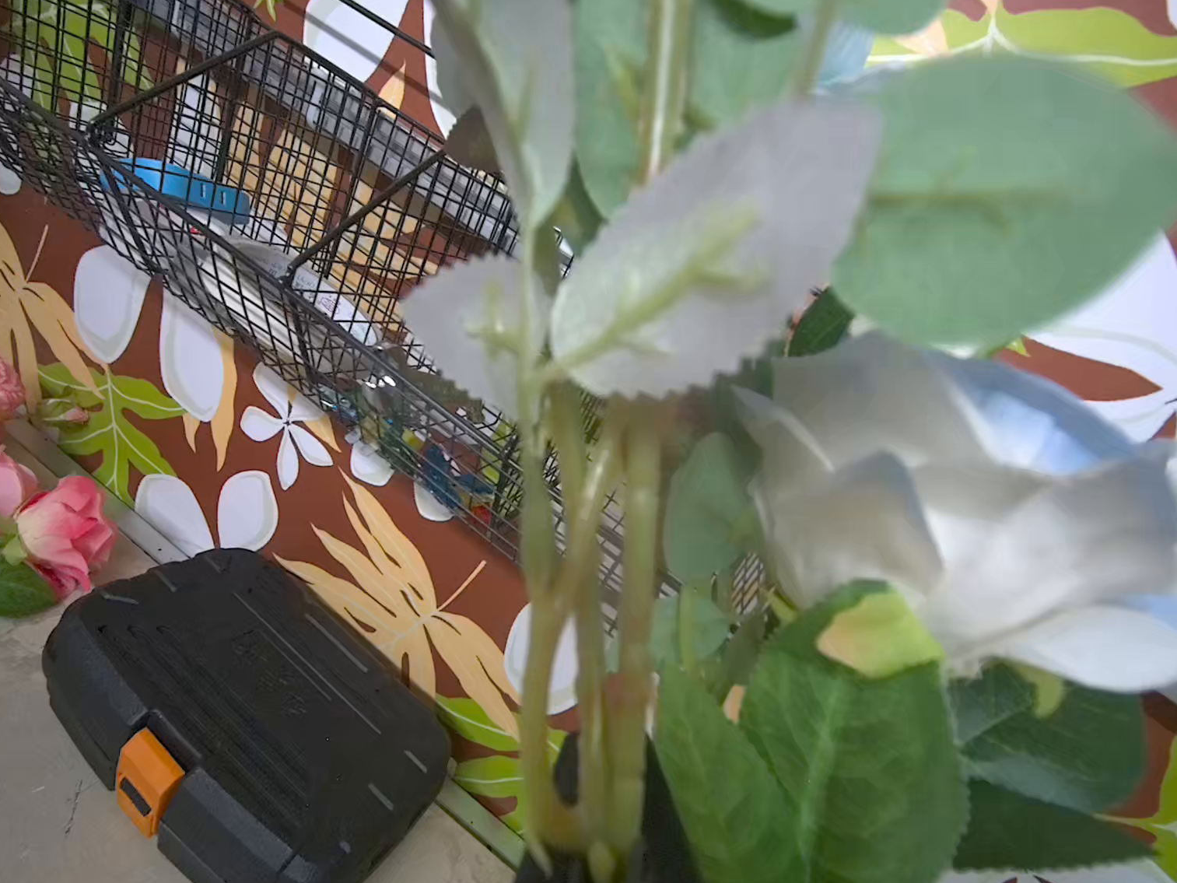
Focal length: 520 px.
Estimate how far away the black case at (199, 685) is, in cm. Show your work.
True span ≈ 24.4 cm
Opposite edges: (98, 589), (380, 858)
Apparent span = √((380 - 98)² + (858 - 589)²) = 390 px
Depth = focal length · true span / apparent span = 520 · 24.4 / 390 = 32.5 cm
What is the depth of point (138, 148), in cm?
42.7
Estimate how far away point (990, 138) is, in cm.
5.1
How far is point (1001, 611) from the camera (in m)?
0.071
